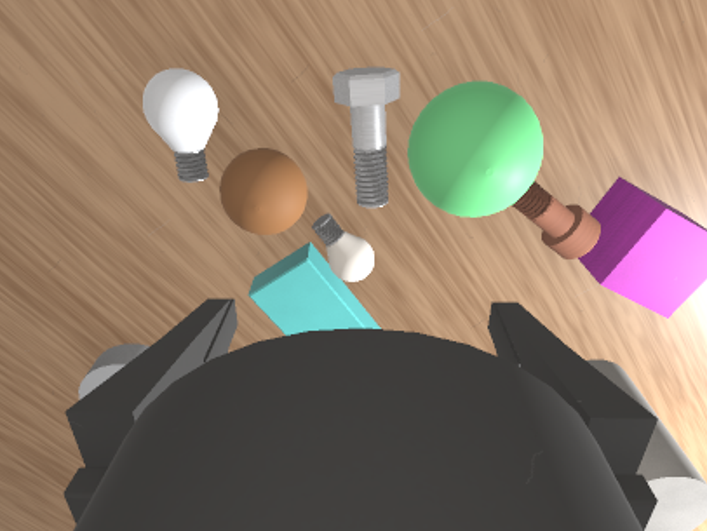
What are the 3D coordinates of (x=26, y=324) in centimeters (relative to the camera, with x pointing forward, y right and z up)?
(28.9, -18.9, -3.4)

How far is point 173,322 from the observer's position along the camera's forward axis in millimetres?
290

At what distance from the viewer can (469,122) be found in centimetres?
18.6

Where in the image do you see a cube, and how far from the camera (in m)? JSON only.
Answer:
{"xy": [650, 249], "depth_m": 0.220}

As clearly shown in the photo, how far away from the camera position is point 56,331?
292 mm

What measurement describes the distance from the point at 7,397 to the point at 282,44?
0.278 metres

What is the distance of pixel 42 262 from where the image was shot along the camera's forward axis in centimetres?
27.0

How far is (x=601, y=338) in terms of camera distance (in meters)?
0.298

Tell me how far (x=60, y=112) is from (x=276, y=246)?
4.60 inches

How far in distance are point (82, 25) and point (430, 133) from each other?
156mm

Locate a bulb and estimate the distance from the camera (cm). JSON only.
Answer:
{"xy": [345, 249], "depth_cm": 24.5}

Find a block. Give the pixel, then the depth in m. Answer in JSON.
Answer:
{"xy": [307, 295], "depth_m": 0.257}

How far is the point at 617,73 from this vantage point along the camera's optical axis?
8.85 inches

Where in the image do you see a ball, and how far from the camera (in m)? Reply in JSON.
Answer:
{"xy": [476, 148], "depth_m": 0.186}

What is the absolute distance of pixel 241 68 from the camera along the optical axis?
22.3 centimetres

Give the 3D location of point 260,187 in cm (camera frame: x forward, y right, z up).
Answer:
(21.0, -3.9, 3.3)

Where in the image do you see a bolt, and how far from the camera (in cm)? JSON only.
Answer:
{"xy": [368, 126], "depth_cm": 21.6}

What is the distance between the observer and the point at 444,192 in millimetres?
199
